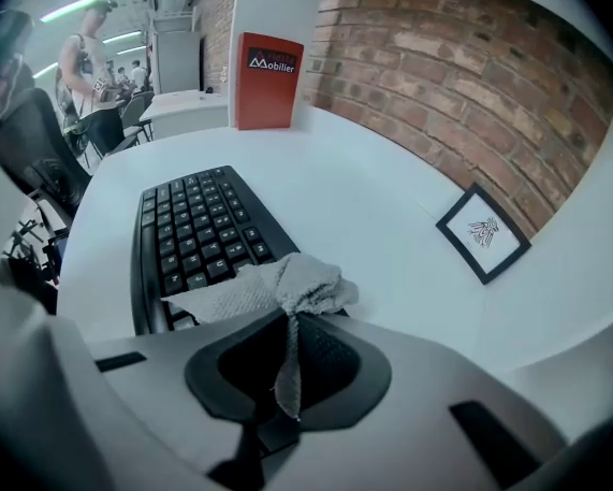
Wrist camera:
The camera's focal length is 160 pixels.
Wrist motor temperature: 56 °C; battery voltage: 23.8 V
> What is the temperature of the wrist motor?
56 °C
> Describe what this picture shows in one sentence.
A gripper holds a grey cloth over a black keyboard on a white desk, with a red box and a small framed picture near a brick wall and people in the background.
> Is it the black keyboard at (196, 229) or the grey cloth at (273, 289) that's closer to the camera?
grey cloth
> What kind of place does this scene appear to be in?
It appears to be an office-like room with white desks and a brick wall.
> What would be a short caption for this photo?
Gripper holding a cloth over a keyboard
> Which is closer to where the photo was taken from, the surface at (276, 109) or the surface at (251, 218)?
surface at (251, 218)
